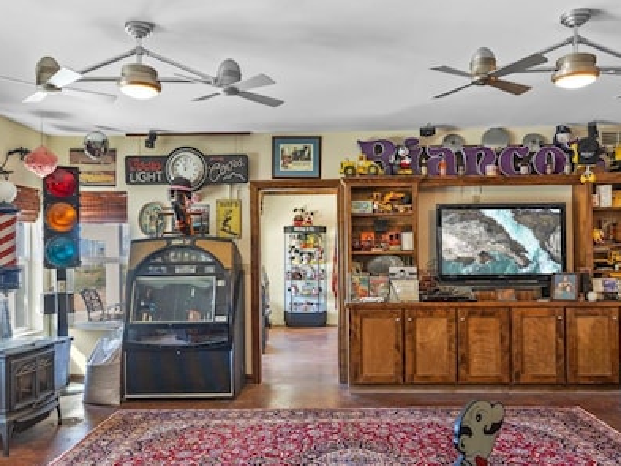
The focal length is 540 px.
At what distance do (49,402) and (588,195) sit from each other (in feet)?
16.2

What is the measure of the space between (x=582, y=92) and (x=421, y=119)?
1344 millimetres

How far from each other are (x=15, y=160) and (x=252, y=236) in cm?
230

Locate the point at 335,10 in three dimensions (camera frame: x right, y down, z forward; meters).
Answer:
(0.13, -1.16, 2.87)

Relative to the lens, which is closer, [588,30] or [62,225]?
[588,30]

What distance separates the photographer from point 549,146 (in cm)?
524

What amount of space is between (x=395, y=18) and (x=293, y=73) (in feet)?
3.33

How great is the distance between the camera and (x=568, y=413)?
414 cm

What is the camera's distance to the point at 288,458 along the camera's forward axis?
3.25 meters

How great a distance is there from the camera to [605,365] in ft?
15.8

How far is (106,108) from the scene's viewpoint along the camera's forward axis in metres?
4.58

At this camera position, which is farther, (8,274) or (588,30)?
(8,274)

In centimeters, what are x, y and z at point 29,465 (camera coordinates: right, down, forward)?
(-171, 141, 322)

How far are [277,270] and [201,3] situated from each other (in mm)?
7131

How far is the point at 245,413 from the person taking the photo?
4.25 metres

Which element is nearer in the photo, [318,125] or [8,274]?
[8,274]

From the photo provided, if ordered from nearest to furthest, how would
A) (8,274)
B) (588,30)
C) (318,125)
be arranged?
1. (588,30)
2. (8,274)
3. (318,125)

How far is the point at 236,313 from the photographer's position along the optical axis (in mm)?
4912

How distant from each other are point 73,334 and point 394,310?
323 cm

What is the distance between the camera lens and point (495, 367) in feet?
15.9

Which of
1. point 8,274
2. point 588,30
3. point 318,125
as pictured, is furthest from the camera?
point 318,125

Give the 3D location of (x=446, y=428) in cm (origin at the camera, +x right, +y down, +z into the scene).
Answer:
(96, 139, 377)

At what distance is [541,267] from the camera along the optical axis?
5249 mm
